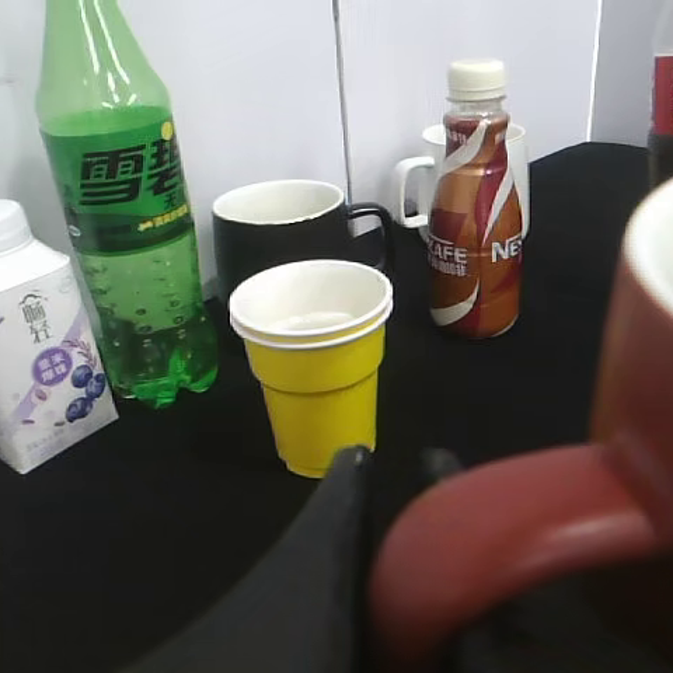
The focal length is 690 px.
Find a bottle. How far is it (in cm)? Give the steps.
Pixel: (103, 101)
Edges: (67, 213), (184, 181)
Apparent size = √((184 - 67)² + (213 - 181)²) = 121 px
Real size ≈ 5.7 cm
Depth = focal length × real size / apparent size = 690 × 5.7 / 121 = 32.5 cm
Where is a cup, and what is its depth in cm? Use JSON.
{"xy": [309, 318], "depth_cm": 34.6}
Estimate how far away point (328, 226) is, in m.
0.407
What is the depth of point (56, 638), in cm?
25.4
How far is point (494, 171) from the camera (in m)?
0.395
